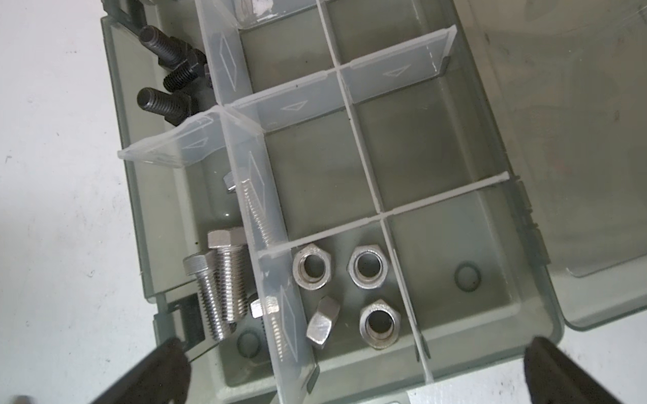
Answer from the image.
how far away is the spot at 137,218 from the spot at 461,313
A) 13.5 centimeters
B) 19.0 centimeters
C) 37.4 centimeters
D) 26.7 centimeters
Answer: B)
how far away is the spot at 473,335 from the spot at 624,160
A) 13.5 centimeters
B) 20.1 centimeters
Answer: A)
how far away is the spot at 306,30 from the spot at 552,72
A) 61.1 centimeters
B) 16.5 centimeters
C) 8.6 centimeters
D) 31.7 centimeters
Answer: B)
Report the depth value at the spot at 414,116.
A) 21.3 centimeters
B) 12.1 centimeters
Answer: A)
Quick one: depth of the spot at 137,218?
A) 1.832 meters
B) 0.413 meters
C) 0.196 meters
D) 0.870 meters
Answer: C)
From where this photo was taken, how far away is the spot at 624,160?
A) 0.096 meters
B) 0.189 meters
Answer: B)
